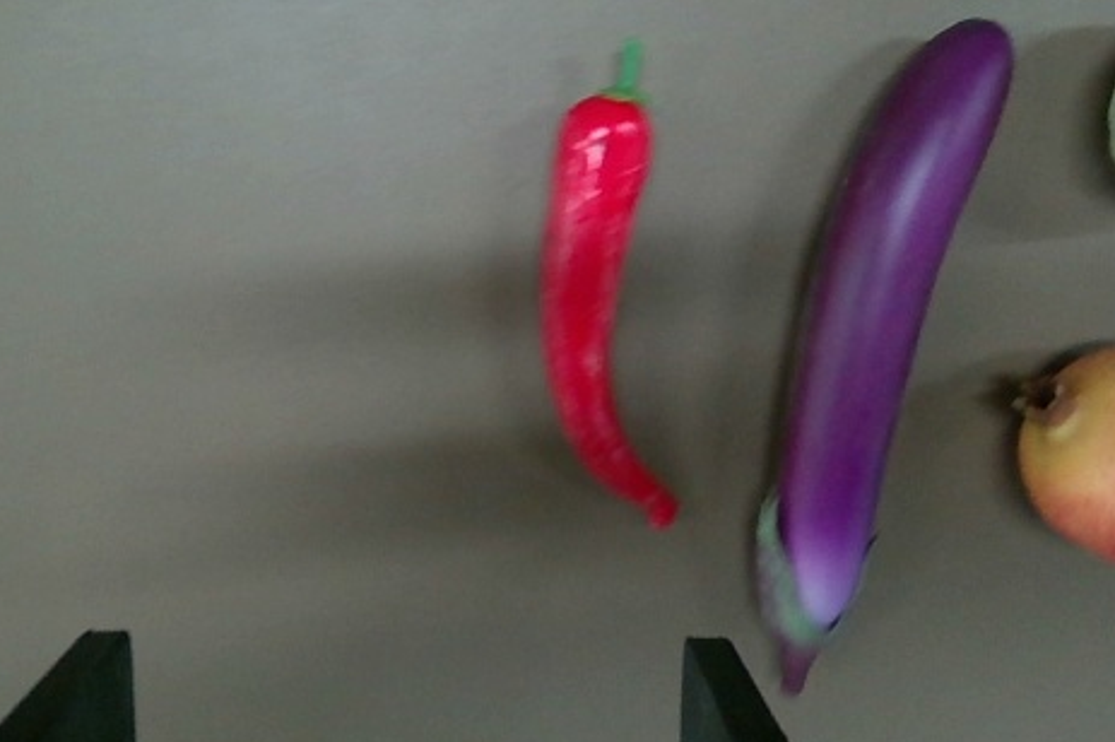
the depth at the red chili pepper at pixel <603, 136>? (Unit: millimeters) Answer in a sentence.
Relative to the camera, the red chili pepper at pixel <603, 136> sits at a depth of 306 mm.
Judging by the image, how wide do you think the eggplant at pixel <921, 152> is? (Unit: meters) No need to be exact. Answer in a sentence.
The span of the eggplant at pixel <921, 152> from edge to edge is 0.04 m.
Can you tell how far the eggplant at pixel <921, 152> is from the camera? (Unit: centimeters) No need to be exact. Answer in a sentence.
The camera is separated from the eggplant at pixel <921, 152> by 30 cm.
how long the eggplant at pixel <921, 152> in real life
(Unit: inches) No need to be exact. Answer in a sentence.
The longest visible dimension of the eggplant at pixel <921, 152> is 9 in.
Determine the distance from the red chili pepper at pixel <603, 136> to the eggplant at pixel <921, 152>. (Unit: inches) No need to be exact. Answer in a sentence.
The segment joining the red chili pepper at pixel <603, 136> and the eggplant at pixel <921, 152> has a length of 4 in.
